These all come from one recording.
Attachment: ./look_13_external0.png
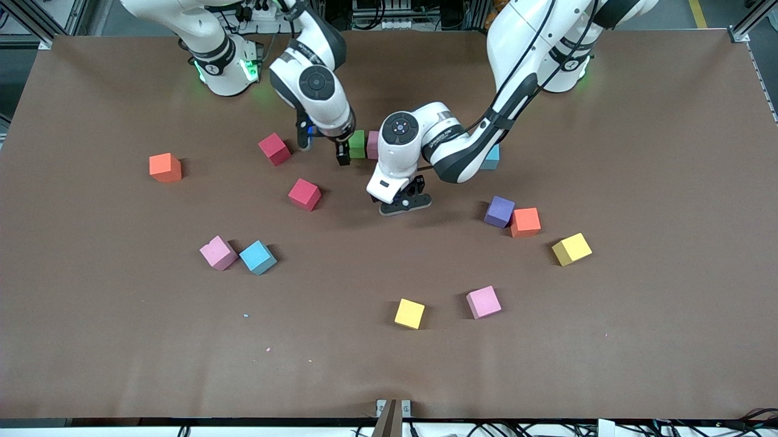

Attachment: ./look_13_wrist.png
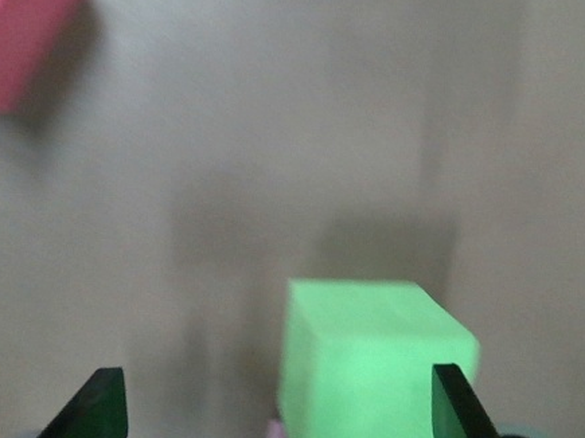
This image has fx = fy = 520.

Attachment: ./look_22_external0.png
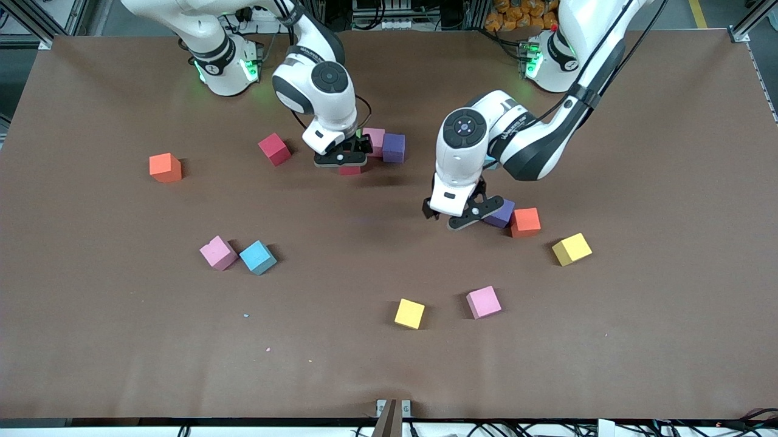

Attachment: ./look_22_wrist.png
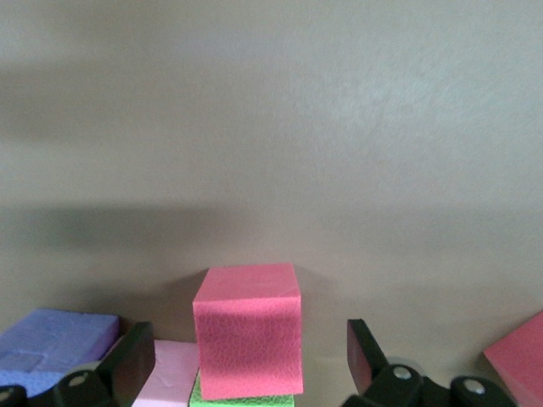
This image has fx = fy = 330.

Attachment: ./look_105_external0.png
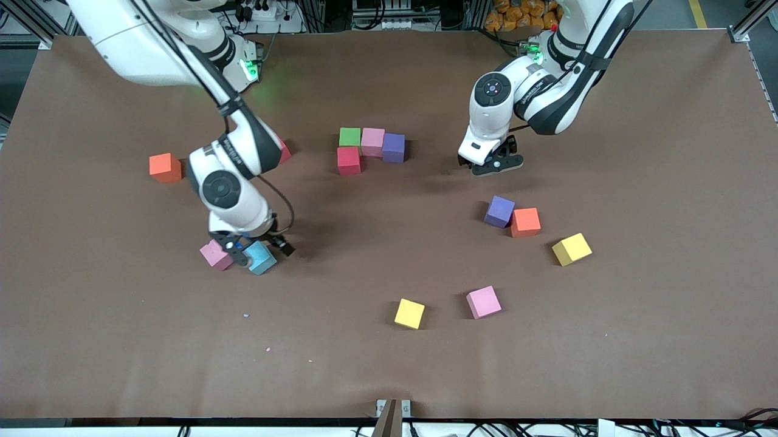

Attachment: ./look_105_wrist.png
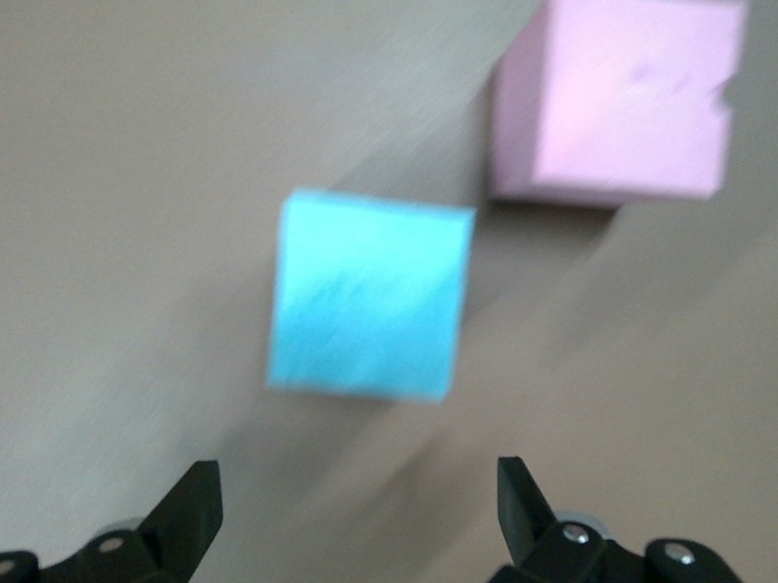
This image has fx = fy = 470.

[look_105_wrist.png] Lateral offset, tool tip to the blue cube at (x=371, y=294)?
About 4 millimeters to the right, I think.

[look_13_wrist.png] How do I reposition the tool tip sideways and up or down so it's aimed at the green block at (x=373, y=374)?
30 millimeters to the right and 2 millimeters down.

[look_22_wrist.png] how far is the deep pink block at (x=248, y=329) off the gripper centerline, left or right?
3 millimeters to the left, roughly.

